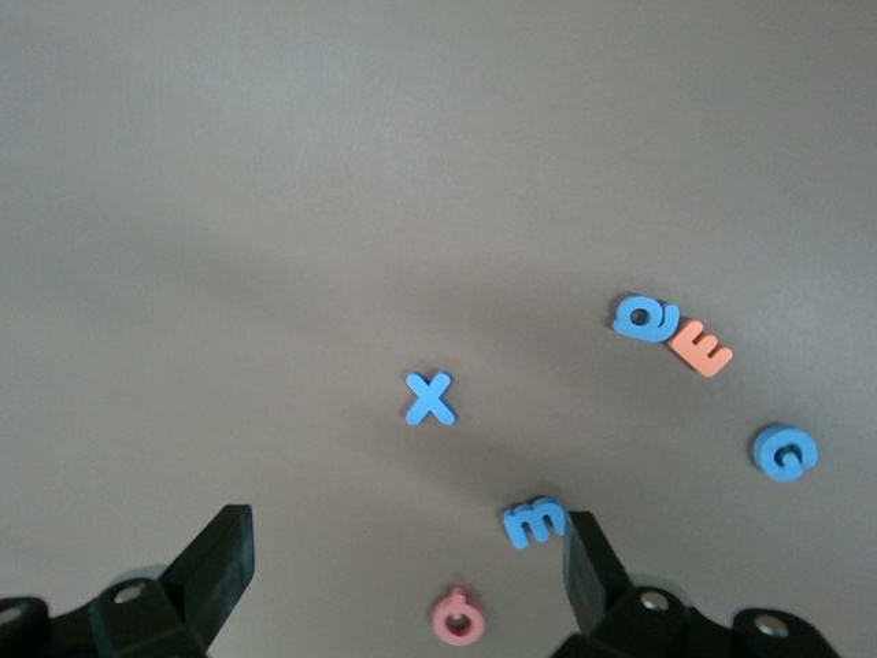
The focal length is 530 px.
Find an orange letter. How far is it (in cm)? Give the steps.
Position in the image: (699, 348)
Edge pixels: (680, 330), (722, 368)
Size in pixels = sqrt((722 - 680)^2 + (368 - 330)^2) = 57 px
Actual size ≈ 3.3 cm
Distance = focal length * actual size / size in pixels = 530 * 3.3 / 57 = 30.7 cm
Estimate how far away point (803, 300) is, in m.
0.297
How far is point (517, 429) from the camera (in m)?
0.323
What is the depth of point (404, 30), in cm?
28.1
